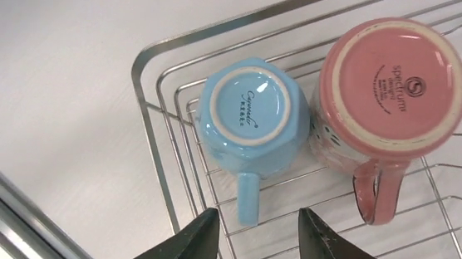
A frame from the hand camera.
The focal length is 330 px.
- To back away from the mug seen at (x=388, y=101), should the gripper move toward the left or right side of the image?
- left
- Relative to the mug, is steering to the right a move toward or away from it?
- toward
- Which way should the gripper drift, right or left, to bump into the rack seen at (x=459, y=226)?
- right
